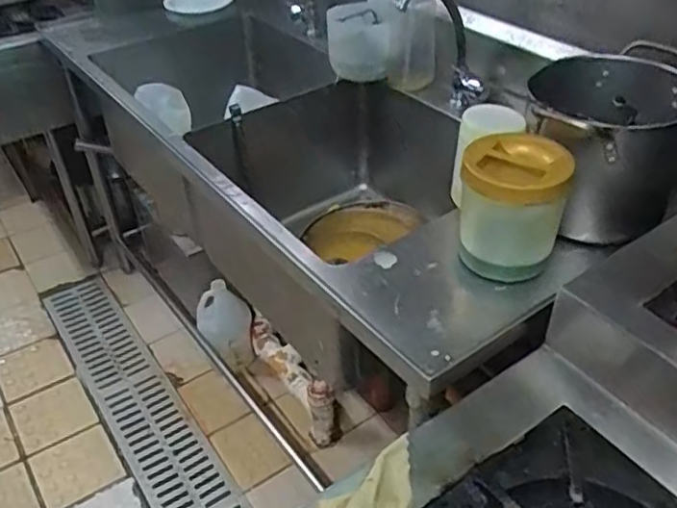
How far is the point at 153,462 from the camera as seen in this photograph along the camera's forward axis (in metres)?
1.66

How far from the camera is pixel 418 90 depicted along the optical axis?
4.340ft

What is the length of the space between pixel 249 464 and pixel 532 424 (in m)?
1.07

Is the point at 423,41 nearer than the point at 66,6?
Yes

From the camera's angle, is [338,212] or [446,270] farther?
[338,212]

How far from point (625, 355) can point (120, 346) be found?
153.6cm

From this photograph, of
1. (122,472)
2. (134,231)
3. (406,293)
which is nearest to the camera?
(406,293)

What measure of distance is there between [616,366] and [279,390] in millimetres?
1134

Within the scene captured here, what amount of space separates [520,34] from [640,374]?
66.0 cm

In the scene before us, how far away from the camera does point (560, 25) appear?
1.17 m

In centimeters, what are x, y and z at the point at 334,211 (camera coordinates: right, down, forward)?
(-0.9, -9.0, 135.7)

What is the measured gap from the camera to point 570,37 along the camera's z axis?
1.19 meters

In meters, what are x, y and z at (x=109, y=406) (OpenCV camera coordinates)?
(-0.627, 0.417, 1.772)

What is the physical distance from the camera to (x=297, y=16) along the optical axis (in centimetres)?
153.0

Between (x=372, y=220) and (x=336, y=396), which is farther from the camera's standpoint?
(x=336, y=396)

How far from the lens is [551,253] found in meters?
0.91

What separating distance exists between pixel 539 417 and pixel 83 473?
128.6 centimetres

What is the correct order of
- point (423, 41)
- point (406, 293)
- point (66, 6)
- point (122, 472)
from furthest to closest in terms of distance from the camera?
1. point (66, 6)
2. point (122, 472)
3. point (423, 41)
4. point (406, 293)

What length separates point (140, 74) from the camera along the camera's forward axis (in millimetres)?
2469

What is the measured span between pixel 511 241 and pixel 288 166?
815 mm

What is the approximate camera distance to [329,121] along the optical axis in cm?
145.4

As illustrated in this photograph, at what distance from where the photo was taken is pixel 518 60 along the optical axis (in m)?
1.19

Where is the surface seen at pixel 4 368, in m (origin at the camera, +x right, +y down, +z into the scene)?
(-0.983, 0.335, 1.906)
